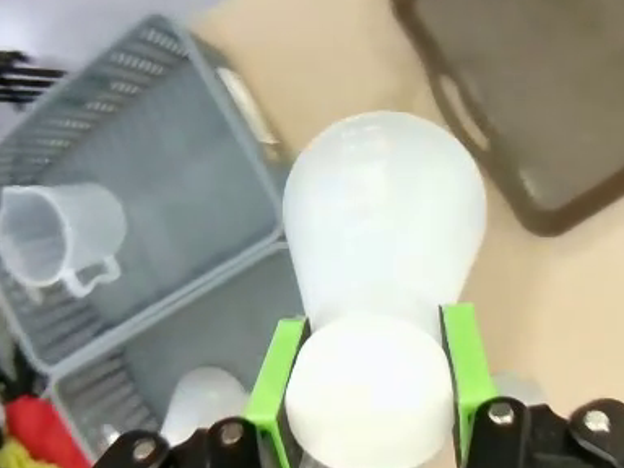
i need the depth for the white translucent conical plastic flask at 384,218 175 millimetres
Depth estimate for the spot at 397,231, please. 171 millimetres
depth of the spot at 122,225 622 millimetres
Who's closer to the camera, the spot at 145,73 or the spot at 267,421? the spot at 267,421
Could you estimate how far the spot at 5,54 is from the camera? 1522 millimetres
